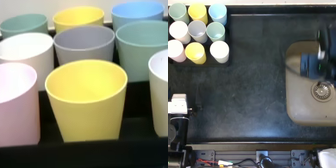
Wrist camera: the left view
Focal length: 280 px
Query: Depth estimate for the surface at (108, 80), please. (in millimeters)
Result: 283 millimeters.
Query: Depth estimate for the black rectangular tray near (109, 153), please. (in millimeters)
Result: 270 millimeters.
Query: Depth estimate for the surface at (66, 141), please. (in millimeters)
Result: 280 millimeters.
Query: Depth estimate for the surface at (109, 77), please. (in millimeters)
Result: 280 millimeters.
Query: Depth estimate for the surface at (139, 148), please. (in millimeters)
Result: 267 millimeters.
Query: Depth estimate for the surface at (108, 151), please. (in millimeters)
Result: 268 millimeters.
